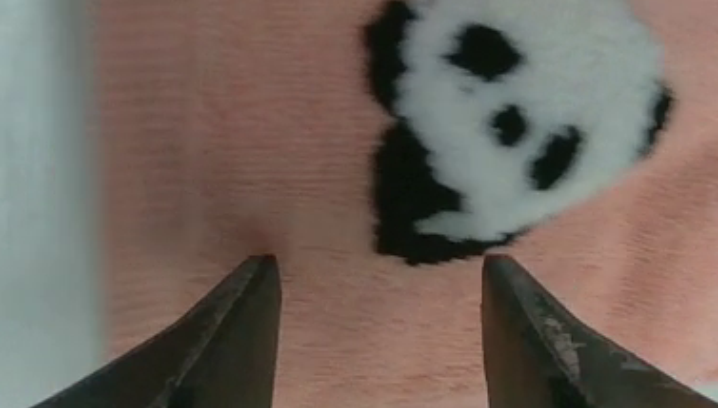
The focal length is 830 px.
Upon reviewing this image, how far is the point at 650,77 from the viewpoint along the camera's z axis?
0.160m

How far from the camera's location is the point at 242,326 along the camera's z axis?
11.2 cm

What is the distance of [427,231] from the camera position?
161 millimetres

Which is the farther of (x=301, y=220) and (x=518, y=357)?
(x=301, y=220)

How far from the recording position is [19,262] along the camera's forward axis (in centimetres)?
14.4

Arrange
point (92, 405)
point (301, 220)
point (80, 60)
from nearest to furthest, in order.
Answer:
point (92, 405) < point (80, 60) < point (301, 220)

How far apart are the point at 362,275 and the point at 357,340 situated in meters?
0.015

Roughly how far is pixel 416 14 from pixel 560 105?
0.035 meters

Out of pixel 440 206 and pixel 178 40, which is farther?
pixel 440 206

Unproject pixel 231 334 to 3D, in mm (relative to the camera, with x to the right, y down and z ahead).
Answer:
(-16, 16, 105)

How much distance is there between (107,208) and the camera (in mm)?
144

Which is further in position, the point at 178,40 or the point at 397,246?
the point at 397,246

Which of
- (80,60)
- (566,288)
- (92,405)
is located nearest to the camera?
(92,405)

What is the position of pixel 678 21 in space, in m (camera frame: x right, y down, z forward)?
(0.062, -0.035, 0.156)

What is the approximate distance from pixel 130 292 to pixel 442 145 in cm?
6.3

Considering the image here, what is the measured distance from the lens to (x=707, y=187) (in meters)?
0.174

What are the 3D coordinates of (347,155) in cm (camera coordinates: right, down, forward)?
(-0.2, -0.9, 15.1)

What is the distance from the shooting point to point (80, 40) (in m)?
0.132

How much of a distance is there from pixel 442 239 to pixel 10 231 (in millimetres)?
79

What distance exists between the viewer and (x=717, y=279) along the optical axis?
0.608ft

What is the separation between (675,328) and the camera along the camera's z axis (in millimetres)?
188

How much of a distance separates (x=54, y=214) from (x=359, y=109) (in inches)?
2.18
